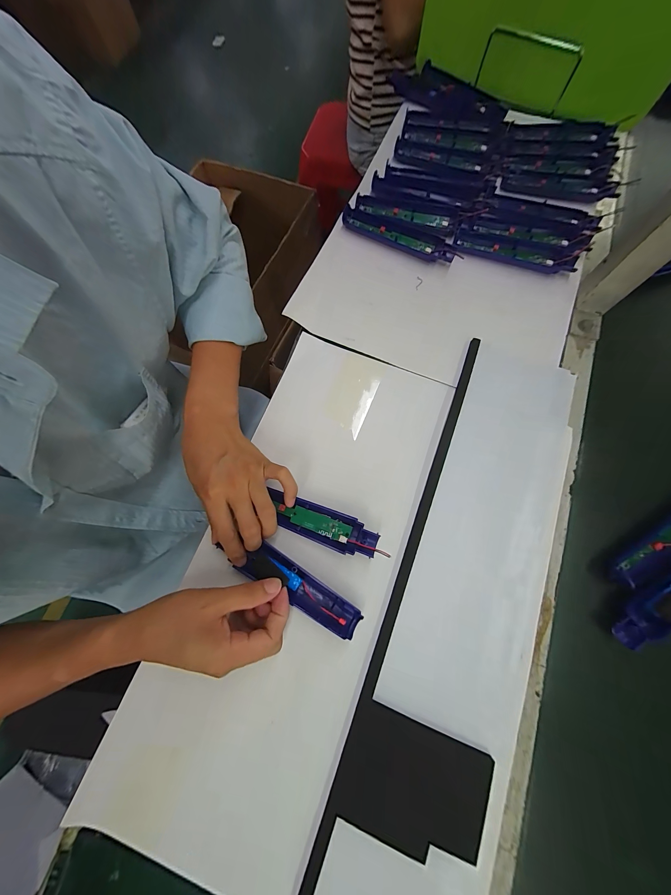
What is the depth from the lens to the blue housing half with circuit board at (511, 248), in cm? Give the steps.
Edges: (452, 246), (580, 256)
Actual size parallel to the image plane ~ 18.8 cm
Size in pixels = sqrt((580 - 452)**2 + (256 - 246)**2) = 128 px
Focal length ~ 280 px
Depth = focal length * actual size / size in pixels = 280 * 18.8 / 128 = 41.1 cm
